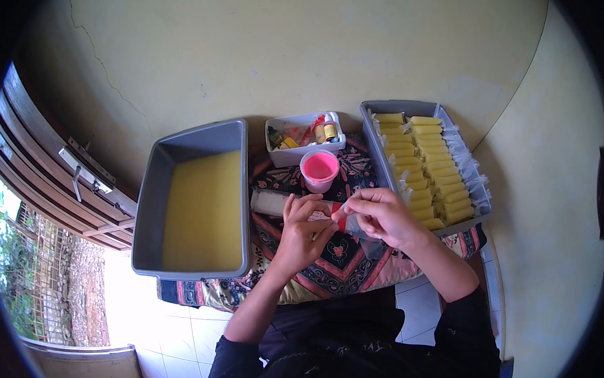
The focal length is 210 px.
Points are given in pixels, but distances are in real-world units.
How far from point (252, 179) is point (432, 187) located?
48.5cm

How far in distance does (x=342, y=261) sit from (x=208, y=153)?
475mm

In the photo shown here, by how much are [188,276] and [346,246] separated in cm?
35.3

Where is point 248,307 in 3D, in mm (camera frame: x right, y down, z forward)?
(-96, 214, 320)

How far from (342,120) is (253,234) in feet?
1.435

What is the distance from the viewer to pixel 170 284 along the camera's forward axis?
41.7cm

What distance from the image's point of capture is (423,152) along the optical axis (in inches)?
19.95

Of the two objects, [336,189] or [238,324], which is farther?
[336,189]

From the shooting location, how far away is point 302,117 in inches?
21.29

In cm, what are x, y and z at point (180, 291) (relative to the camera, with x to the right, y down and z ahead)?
(-30.9, 26.1, 41.0)

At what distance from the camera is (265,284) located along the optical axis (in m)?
0.317

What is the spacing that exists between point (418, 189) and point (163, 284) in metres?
0.717

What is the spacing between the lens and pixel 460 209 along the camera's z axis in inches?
16.53

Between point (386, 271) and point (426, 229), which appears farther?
point (386, 271)

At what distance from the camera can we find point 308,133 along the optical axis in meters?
0.597

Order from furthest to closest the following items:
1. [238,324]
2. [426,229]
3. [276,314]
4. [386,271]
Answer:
[276,314] → [386,271] → [238,324] → [426,229]

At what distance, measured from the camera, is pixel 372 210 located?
0.932ft

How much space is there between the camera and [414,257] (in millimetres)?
283

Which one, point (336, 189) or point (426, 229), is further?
point (336, 189)

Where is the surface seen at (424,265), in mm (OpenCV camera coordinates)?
(206, 127, 285)

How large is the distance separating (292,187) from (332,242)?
17.4 centimetres

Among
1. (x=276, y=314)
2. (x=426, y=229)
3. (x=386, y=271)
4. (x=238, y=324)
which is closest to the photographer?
(x=426, y=229)

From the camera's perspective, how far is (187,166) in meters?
0.566
